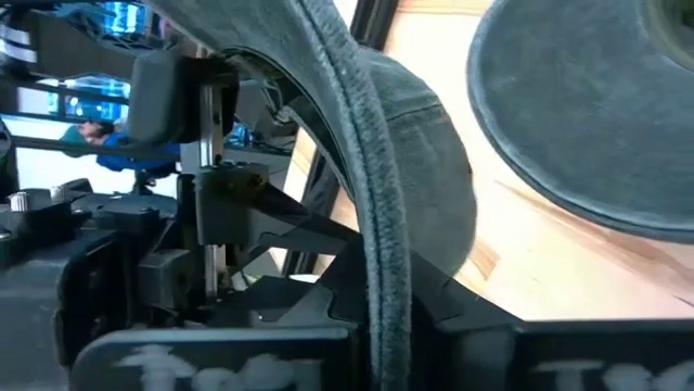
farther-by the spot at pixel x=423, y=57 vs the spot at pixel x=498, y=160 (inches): 4
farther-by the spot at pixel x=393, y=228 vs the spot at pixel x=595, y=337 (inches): 1
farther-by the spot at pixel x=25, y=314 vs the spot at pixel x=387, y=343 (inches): 2
